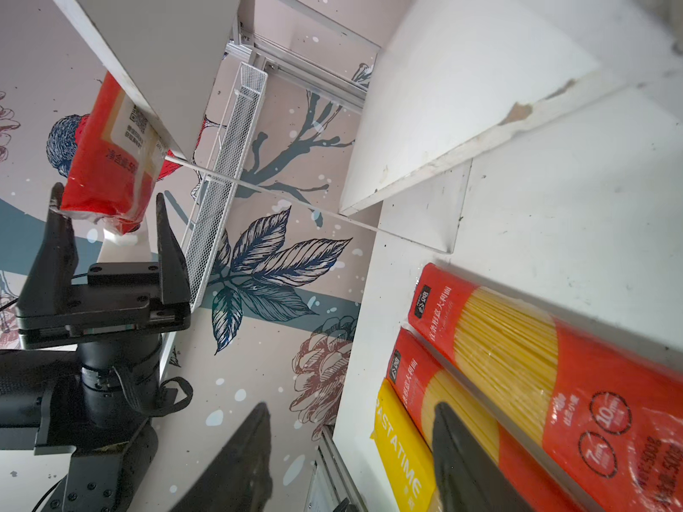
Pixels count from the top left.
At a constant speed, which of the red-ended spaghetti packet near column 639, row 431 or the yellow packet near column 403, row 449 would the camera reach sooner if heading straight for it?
the red-ended spaghetti packet
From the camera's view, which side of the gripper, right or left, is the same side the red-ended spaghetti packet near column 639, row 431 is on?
right
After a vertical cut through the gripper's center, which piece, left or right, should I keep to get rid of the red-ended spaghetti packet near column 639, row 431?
left
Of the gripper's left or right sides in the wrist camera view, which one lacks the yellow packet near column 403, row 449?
left
